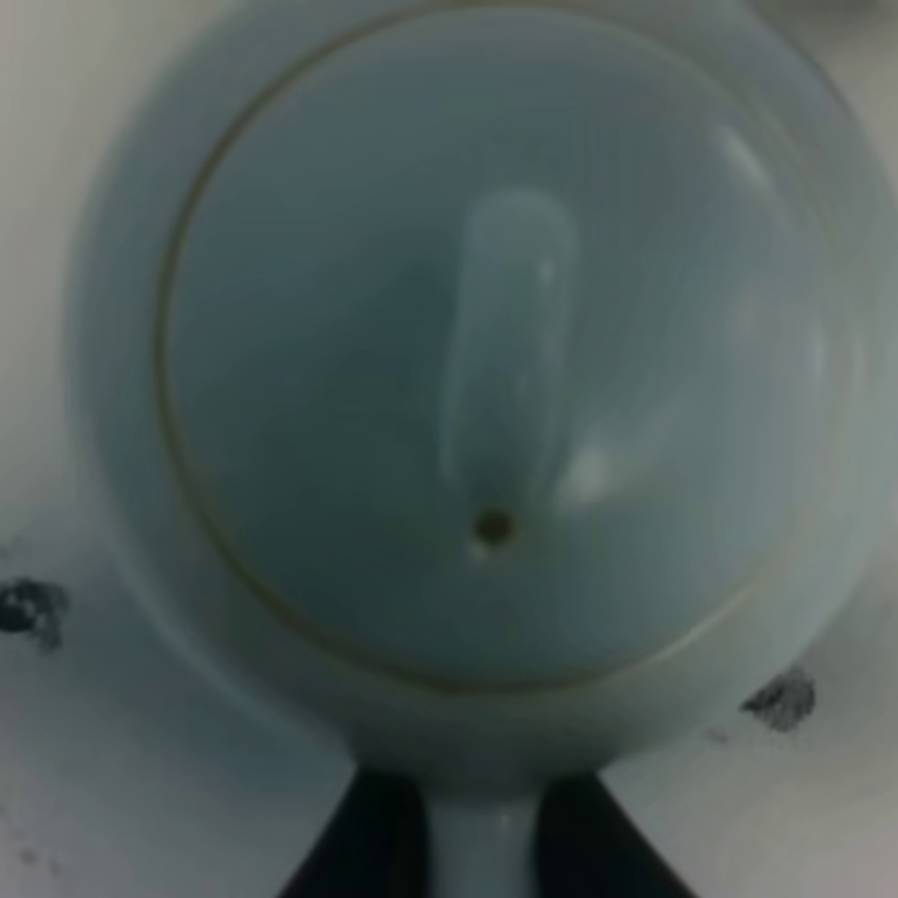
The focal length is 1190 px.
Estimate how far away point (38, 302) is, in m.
0.172
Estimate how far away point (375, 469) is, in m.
0.154
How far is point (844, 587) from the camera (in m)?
0.171
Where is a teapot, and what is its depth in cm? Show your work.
Position in the image: (487, 373)
Edges: (197, 668), (790, 41)
Span in pixels = sqrt((790 - 197)**2 + (668 - 41)**2) = 863 px
Actual span ~ 12.0 cm
Distance from the camera = focal length * actual span / span in pixels = 1190 * 12.0 / 863 = 16.5 cm
